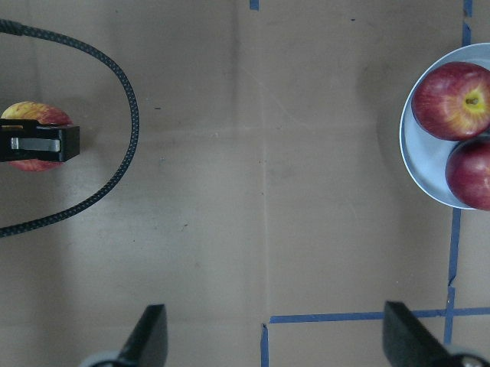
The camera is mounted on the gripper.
How far does the arm still need to advance before the fingertips are even with the apple seen at (452, 99)? Answer in centimeters. 18.9 cm forward.
Determine the left-right offset of the apple seen at (452, 99) from the fingertips. Answer in centimeters. About 18.4 cm to the right, I think.
